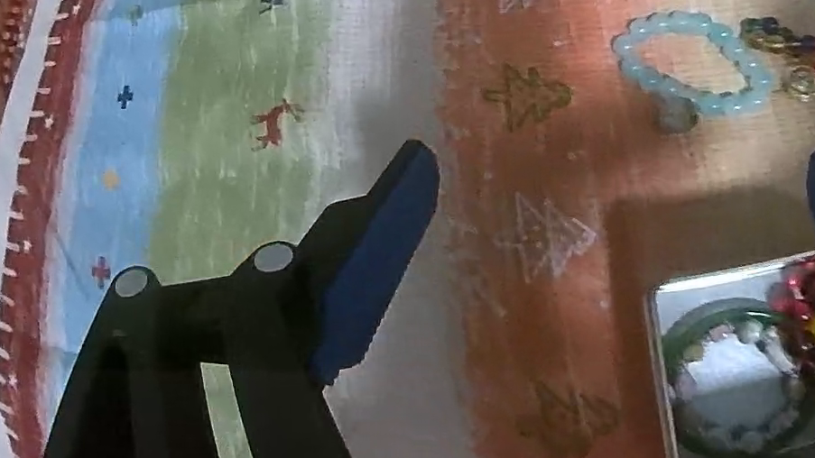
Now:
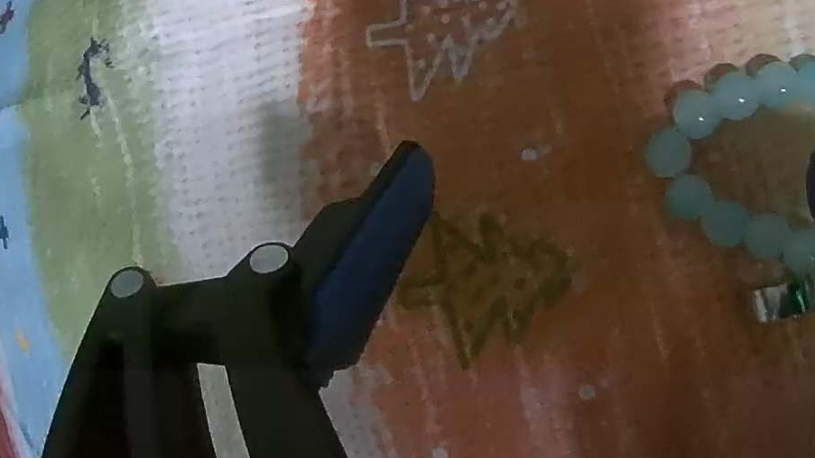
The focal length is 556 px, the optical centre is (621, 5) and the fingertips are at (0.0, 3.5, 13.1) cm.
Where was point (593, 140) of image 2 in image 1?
[589, 40]
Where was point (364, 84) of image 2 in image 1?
[475, 3]
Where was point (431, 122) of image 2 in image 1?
[509, 24]
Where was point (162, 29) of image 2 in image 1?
out of view
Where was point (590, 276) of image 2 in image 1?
[579, 99]
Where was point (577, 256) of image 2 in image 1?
[574, 89]
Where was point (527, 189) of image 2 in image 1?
[554, 58]
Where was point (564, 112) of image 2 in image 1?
[576, 27]
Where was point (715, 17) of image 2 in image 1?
out of view
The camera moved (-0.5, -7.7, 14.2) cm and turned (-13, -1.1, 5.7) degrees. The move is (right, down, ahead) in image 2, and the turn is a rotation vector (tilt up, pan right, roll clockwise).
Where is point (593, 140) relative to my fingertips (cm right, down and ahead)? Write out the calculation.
In image 1: (589, 40)
Lens distortion: small
Corrected for the turn = (589, 40) rotated by (13, 1.1, -5.7) degrees = (597, -84)
Shift in y = -84 - 140 = -224 px
Pixels from centre = -84 - 5 = -89 px
Depth = (focal length · move down - pixels from centre · move ahead) / shift = (556 · (-7.7) - (-89) · 14.2) / (-224) = (-4281.2 - (-1263.8)) / (-224) = -3017.4 / (-224) = 13.5 cm
Right of the camera = (x - centre x) · depth / focal length = (593 - 621) · 13.5 / 556 = -0.7 cm
Down from the camera = (y - centre y) · depth / focal length = (140 - 5) · 13.5 / 556 = 3.3 cm
Offset = (right, down, depth) - fingertips = (-0.7, 3.3, 13.5) - (0.0, 3.5, 13.1) = (-0.7, -0.2, 0.4) cm
Would closing now pinch that exact spot? yes
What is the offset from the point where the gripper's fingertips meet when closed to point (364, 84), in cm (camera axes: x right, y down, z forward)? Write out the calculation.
In image 1: (475, 3)
Lens distortion: significant, but it mostly cancels in the depth
Corrected for the turn = (475, 3) rotated by (13, 1.1, -5.7) degrees = (477, -110)
Shift in y = -110 - 84 = -194 px
Pixels from centre = -110 - 5 = -115 px
Depth = (focal length · move down - pixels from centre · move ahead) / shift = (556 · (-7.7) - (-115) · 14.2) / (-194) = (-4281.2 - (-1633)) / (-194) = -2648.2 / (-194) = 13.7 cm
Right of the camera ≈ -6.9 cm
Down from the camera ≈ 2.1 cm
Offset = (right, down, depth) - fingertips = (-6.9, 2.1, 13.7) - (0.0, 3.5, 13.1) = (-6.9, -1.4, 0.6) cm
Would closing now pinch that exact spot? no
